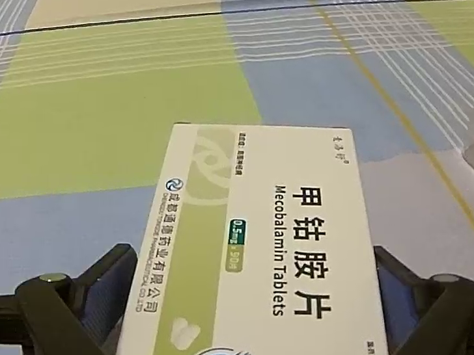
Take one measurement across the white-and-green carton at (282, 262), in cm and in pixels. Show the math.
Physical size ≈ 6.8 cm
Endpoints: (138, 261), (374, 264)
Size in the image = √((374 − 138)² + (264 − 261)²) = 236 px
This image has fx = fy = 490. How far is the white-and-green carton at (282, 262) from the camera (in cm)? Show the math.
Distance = focal length × physical size / size in the image = 490 × 6.8 / 236 = 14.1 cm
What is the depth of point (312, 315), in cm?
12.1
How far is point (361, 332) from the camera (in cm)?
11.7
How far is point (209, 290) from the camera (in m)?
0.127
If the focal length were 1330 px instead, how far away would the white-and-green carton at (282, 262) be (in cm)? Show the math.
Distance = focal length × physical size / size in the image = 1330 × 6.8 / 236 = 38.3 cm
